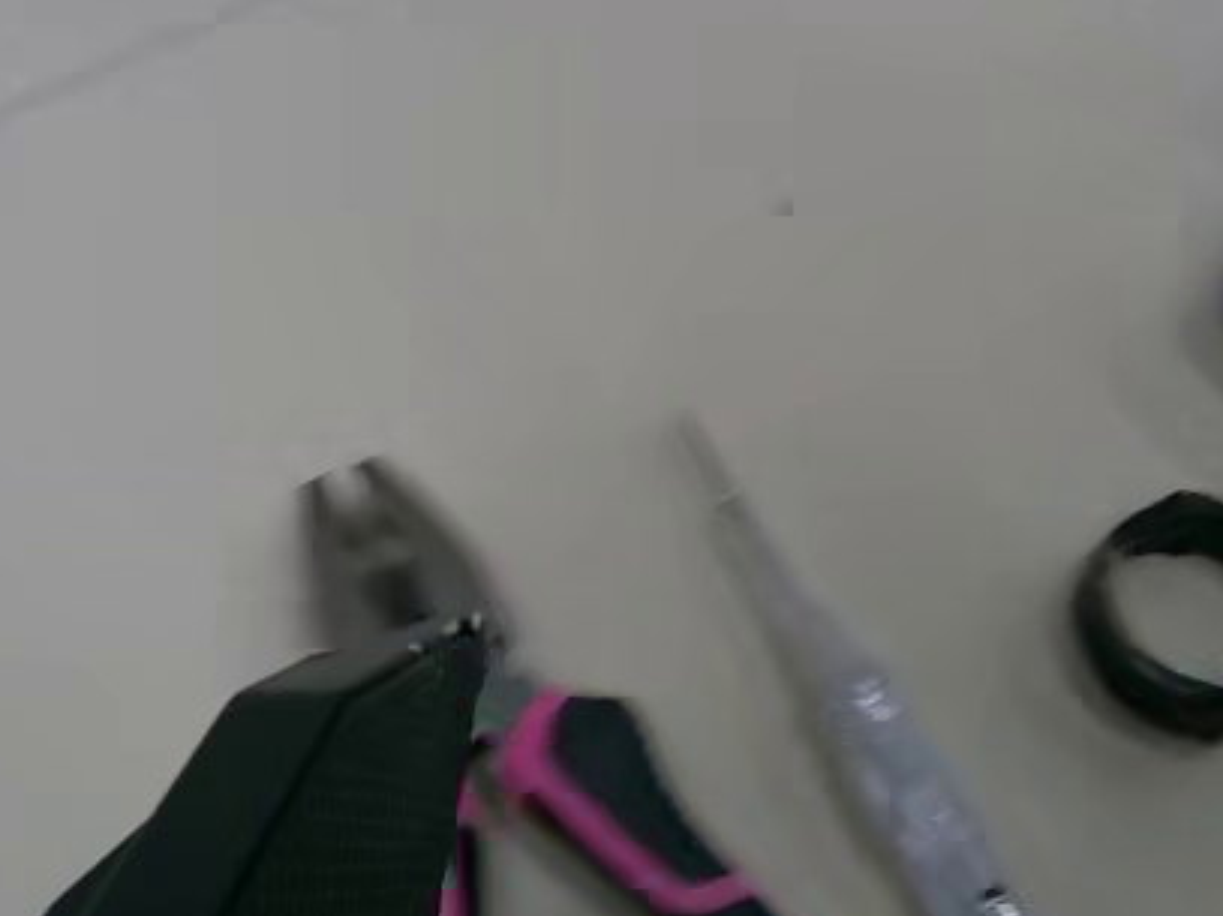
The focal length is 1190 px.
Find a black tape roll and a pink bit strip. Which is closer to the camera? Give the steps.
Black tape roll: at (1191, 524), depth ≈ 21.4 cm
Pink bit strip: at (530, 764), depth ≈ 17.6 cm
Compare the depths: 17.6 < 21.4
Answer: pink bit strip
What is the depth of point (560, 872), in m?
0.19
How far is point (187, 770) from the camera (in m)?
0.07
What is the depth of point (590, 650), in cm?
20.8
